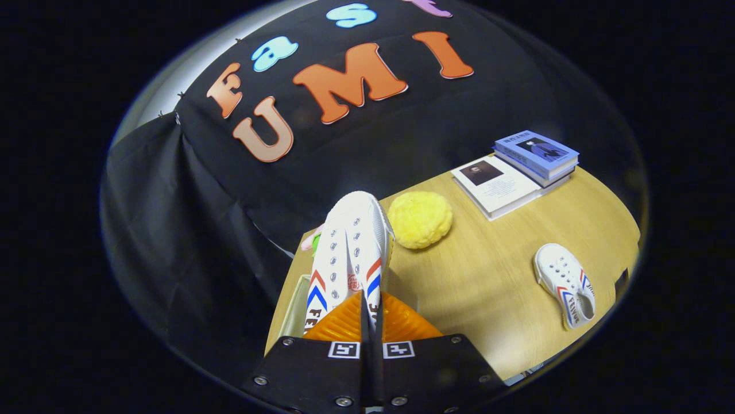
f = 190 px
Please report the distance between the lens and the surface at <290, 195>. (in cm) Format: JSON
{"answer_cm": 85.6}
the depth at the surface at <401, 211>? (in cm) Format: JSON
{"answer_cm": 43.9}
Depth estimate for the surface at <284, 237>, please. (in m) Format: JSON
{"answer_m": 1.025}
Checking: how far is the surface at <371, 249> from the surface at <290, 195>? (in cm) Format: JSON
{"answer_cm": 82.6}
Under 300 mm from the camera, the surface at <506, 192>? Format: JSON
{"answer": false}
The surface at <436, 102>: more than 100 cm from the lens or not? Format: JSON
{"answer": false}
